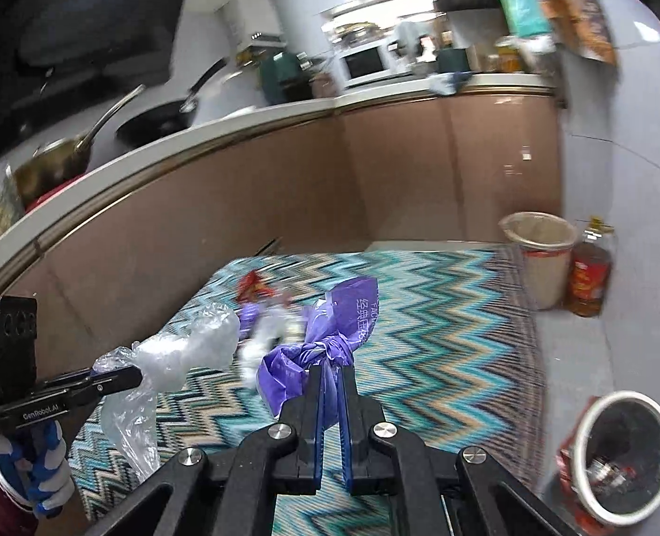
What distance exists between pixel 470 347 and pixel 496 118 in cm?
99.2

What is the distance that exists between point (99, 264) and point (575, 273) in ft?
4.284

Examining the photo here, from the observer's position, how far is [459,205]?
1.121m

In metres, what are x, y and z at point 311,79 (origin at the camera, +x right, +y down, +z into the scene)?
(-0.091, -0.972, 1.252)

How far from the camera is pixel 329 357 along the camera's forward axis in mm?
139

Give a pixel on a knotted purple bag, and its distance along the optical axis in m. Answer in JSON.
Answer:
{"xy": [330, 341], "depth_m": 0.151}

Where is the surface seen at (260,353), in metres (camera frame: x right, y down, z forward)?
(-0.081, 0.098, 0.321)

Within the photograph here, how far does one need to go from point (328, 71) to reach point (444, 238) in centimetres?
122.9

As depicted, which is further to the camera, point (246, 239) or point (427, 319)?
point (246, 239)

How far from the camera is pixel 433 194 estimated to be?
115.9 cm

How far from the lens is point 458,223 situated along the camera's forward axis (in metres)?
1.169

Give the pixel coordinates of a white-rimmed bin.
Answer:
[624, 449]

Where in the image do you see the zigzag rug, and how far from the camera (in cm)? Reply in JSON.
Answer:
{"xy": [452, 350], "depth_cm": 27.4}

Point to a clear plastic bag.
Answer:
[184, 345]

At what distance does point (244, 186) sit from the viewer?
747 mm

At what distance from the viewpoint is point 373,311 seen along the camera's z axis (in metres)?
0.163

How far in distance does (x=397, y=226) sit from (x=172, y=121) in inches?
41.27

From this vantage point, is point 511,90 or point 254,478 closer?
point 254,478

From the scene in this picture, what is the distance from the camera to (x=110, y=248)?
0.447 metres

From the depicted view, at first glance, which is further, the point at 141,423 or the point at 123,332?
the point at 123,332

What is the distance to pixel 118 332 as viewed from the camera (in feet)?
1.506
